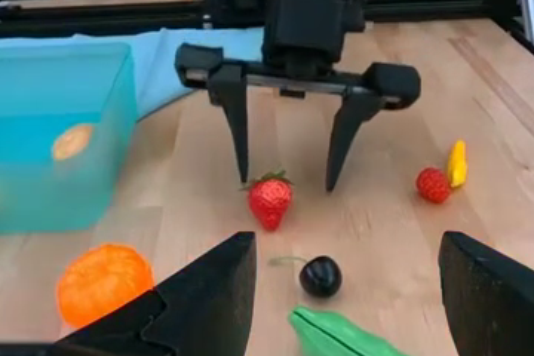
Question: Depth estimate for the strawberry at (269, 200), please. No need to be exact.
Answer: The camera is 33 cm from the strawberry at (269, 200).

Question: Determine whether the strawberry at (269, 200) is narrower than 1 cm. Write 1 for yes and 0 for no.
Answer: 0

